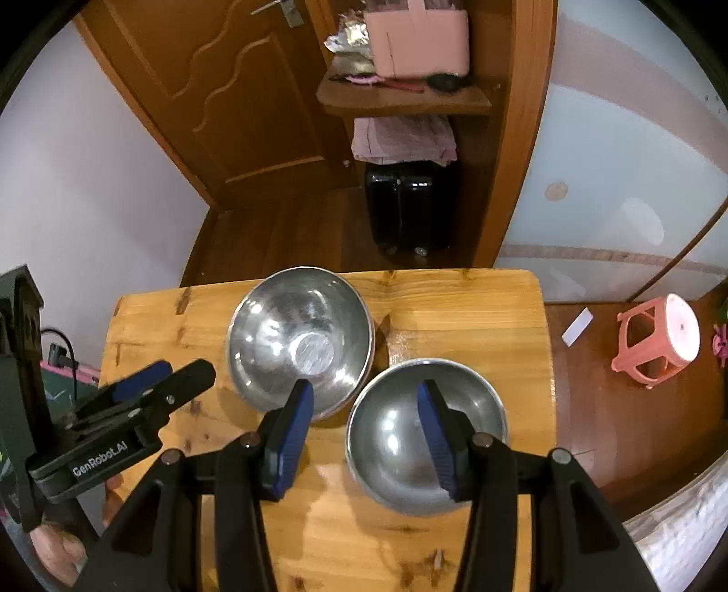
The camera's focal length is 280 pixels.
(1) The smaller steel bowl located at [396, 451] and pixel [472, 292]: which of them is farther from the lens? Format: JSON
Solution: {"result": "pixel [472, 292]"}
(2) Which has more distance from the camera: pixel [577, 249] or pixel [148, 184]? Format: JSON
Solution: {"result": "pixel [148, 184]"}
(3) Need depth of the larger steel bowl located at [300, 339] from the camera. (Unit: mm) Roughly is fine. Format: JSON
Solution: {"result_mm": 234}
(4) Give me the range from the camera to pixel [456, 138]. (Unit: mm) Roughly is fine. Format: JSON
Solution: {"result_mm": 609}
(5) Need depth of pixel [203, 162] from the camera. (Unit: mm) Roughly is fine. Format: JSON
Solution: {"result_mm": 1036}
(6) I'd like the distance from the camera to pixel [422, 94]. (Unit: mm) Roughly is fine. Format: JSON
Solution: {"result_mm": 347}
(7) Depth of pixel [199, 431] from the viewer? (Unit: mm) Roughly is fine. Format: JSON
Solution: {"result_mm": 256}
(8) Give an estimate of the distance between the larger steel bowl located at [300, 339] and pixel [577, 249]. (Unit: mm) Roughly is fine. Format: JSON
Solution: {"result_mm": 723}
